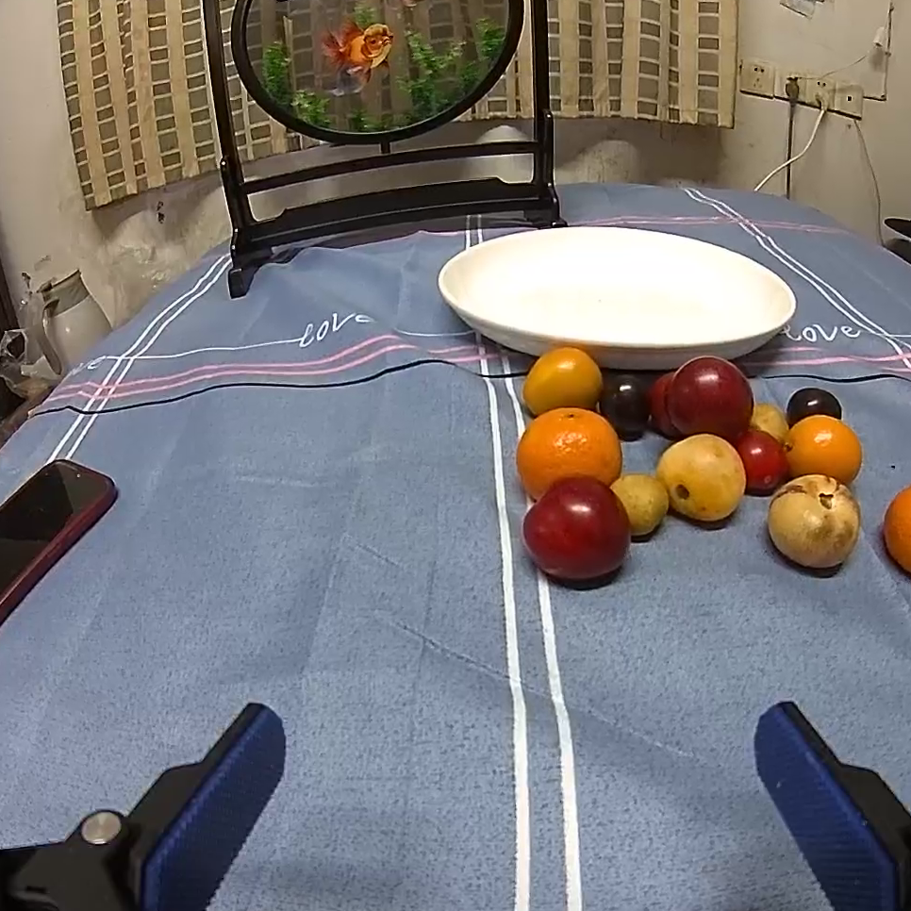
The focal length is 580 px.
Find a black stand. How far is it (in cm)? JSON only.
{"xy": [382, 85], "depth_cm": 44.8}
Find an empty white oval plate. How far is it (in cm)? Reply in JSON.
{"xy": [617, 293], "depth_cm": 41.4}
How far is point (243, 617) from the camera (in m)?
0.211
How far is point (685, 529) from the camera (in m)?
0.240
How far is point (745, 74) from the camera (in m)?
0.905
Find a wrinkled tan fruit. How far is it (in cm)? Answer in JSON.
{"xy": [813, 519], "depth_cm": 20.5}
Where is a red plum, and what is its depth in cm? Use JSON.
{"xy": [575, 531], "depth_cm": 20.3}
